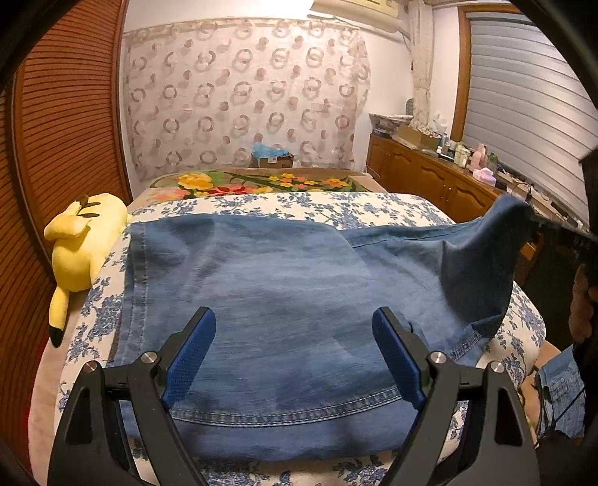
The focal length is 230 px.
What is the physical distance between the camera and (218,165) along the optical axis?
191.1cm

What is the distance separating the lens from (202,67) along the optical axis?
1347 mm

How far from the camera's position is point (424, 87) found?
148.1cm

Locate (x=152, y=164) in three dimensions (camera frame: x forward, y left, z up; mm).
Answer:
(1721, 1291, 802)

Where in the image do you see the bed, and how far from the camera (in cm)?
(374, 209), 44.1 cm

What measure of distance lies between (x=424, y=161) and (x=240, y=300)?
1.794 metres

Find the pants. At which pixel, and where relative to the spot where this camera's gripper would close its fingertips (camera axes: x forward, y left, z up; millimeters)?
[262,299], offset (61, 26, -5)

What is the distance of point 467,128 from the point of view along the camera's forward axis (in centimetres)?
132.7

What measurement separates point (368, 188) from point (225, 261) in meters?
1.304

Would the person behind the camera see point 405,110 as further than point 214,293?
Yes

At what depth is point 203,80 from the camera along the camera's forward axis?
142.7 cm

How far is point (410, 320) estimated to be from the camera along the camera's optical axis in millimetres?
219

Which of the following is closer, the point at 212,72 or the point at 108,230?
the point at 108,230

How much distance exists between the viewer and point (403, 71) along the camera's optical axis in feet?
5.412

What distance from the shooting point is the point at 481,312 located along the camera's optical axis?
198mm

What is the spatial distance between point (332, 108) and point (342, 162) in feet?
1.837

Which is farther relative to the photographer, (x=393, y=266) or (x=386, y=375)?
(x=393, y=266)

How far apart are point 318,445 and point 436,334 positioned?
0.170 metres

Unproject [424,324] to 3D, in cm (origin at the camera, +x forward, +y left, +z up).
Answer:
(21.5, -14.3, -7.9)
